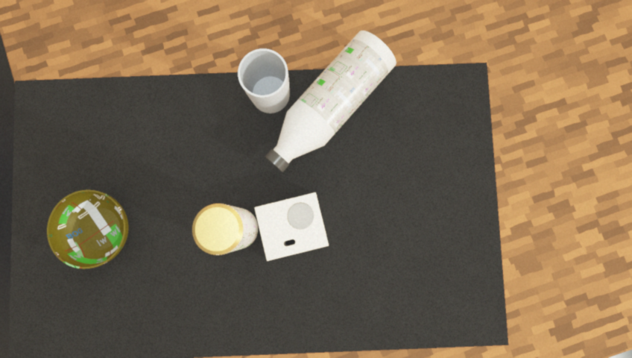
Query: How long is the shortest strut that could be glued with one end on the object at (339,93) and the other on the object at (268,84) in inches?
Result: 0.5
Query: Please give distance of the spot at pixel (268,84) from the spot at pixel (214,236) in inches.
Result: 9.5
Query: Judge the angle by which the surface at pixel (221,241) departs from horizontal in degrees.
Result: 0
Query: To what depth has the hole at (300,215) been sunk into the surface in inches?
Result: 0.9
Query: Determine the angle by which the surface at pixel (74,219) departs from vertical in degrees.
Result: 49
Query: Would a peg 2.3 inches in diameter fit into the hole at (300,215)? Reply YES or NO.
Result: NO.
